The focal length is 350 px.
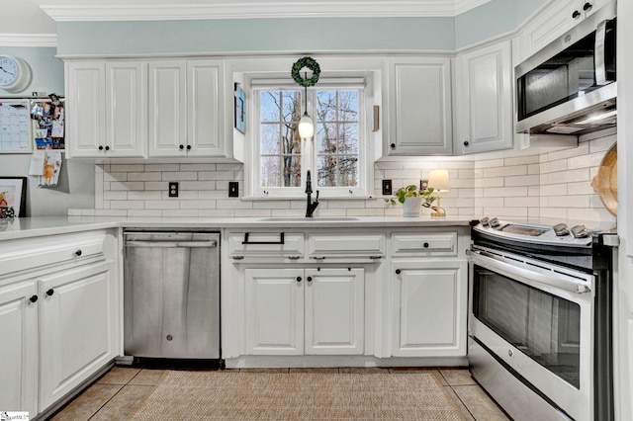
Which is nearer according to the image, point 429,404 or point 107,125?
point 429,404

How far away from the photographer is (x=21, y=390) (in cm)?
149

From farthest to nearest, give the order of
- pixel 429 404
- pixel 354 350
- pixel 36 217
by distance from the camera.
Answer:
pixel 36 217 > pixel 354 350 > pixel 429 404

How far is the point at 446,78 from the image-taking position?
2449 mm

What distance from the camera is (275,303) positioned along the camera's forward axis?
2.12 metres

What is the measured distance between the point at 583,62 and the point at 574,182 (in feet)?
2.84

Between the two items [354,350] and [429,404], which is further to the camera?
[354,350]

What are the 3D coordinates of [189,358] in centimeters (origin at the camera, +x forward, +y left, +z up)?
(214, 77, -90)

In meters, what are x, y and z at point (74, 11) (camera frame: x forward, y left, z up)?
(2.46, 1.69, 1.39)

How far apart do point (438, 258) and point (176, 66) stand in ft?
7.14

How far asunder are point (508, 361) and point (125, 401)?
1963 millimetres

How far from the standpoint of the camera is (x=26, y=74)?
2770 mm

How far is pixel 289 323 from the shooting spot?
6.97 ft

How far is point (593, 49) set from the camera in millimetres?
1381

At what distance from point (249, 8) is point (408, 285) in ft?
7.07

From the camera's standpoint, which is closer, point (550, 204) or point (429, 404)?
point (429, 404)

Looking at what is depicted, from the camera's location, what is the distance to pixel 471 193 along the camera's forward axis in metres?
2.78

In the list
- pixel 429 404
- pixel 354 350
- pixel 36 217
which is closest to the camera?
pixel 429 404

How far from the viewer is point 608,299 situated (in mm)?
1213

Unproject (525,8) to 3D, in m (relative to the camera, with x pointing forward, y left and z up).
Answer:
(2.09, -1.24, 1.20)

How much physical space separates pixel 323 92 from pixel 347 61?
411 mm

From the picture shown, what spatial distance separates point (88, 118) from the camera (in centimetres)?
247

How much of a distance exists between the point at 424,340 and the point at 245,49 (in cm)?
226
